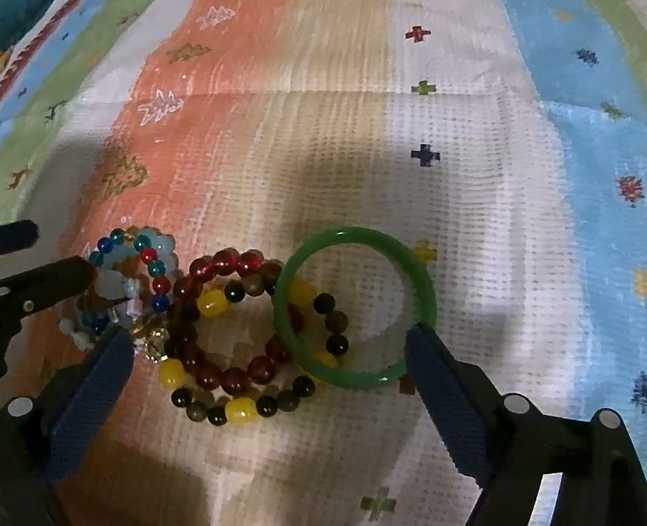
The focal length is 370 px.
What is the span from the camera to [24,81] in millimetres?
323

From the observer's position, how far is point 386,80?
0.220 m

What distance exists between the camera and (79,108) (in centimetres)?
26.3

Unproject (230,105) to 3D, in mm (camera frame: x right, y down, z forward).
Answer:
(-62, -107, 231)

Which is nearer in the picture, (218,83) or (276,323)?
(276,323)

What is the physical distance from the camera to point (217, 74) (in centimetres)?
24.6

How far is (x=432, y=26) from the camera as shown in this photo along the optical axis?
0.775 ft

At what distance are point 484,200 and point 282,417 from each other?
14.4 centimetres

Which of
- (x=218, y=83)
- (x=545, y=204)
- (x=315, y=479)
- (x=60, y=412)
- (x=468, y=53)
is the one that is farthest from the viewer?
(x=218, y=83)

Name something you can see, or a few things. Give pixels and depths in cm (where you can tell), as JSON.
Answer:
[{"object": "green bangle", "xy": [358, 303]}, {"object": "striped mat", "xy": [457, 141], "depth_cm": 19.3}, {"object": "dark red beaded bracelet", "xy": [228, 321]}]

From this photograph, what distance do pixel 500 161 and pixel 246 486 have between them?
207mm

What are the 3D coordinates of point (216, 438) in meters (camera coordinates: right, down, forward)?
(-0.047, 0.082, 0.152)

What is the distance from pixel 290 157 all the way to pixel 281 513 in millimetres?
186

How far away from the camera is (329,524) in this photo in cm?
12.7

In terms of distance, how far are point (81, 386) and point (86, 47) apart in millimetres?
435

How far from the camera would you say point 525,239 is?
0.546 ft

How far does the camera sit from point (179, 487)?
144 millimetres
